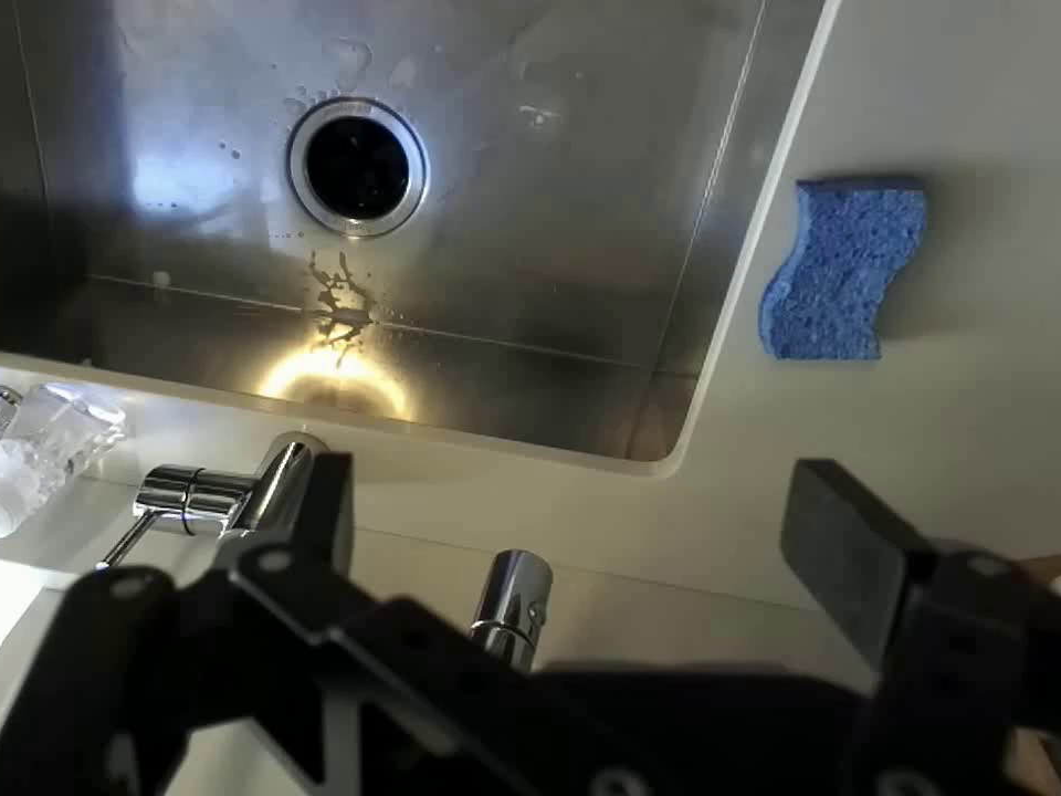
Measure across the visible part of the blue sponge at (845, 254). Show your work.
Real size ≈ 10.6 cm
Edge pixels: (813, 358), (869, 180)
Size in pixels = √((869 - 813)² + (358 - 180)²) = 187 px
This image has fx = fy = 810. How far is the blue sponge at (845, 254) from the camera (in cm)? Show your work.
Distance from the camera = focal length · real size / size in pixels = 810 · 10.6 / 187 = 45.9 cm
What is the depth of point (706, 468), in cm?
57.5
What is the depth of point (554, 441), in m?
0.639
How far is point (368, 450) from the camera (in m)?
0.616
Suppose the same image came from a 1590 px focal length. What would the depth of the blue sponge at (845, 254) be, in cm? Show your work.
Distance from the camera = focal length · real size / size in pixels = 1590 · 10.6 / 187 = 90.1 cm
